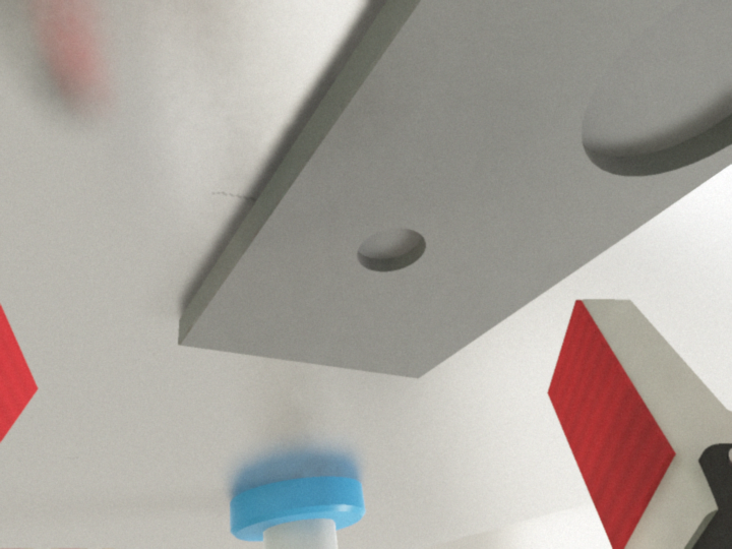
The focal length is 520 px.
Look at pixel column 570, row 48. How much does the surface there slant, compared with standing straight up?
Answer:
90 degrees.
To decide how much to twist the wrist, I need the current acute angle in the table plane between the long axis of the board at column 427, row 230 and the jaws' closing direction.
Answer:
58 degrees.
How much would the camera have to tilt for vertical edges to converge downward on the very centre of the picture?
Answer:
56 degrees.
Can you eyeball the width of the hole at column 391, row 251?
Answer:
0.018 m.
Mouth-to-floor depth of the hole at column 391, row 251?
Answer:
0.004 m.
